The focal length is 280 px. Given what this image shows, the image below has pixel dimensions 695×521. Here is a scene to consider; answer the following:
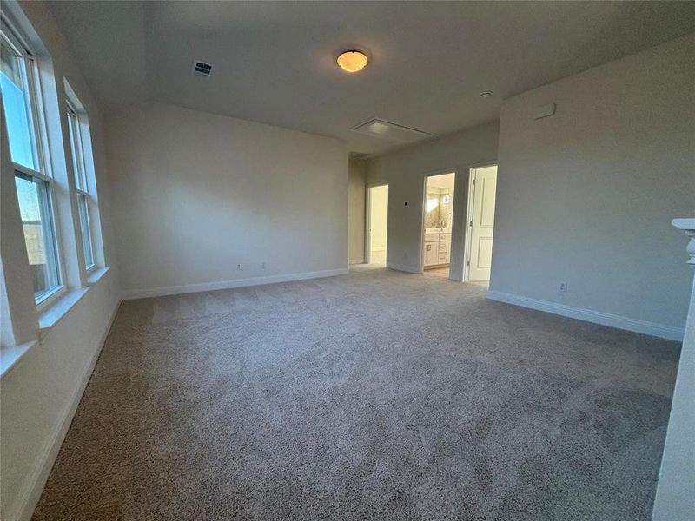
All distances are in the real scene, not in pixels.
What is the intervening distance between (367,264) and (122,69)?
570cm

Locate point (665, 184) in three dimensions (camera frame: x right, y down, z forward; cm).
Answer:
(299, -71, 260)

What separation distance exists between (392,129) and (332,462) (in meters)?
4.80

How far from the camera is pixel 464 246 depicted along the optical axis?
16.7 feet

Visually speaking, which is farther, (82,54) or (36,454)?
(82,54)

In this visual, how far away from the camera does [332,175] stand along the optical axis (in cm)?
557

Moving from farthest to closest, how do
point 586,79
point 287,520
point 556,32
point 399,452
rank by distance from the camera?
point 586,79 > point 556,32 > point 399,452 > point 287,520

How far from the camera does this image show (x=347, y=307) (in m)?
3.64

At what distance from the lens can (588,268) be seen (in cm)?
312

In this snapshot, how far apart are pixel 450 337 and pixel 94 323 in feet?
10.5

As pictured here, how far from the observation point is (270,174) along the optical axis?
15.8ft

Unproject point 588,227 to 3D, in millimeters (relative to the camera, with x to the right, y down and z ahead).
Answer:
(2696, -374, 3088)

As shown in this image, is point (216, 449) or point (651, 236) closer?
point (216, 449)

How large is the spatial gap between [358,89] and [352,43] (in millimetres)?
904

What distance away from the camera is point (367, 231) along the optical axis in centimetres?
742

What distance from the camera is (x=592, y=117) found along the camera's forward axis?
2.96m

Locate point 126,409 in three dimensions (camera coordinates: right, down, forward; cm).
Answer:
(-133, 90, 167)

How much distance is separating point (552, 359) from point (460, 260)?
9.94 ft

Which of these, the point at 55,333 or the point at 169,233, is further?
the point at 169,233

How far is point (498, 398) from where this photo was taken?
1.77 metres

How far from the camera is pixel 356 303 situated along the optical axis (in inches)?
151

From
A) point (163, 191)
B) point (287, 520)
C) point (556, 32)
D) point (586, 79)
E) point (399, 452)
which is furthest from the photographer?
point (163, 191)

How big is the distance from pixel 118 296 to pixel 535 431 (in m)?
4.72
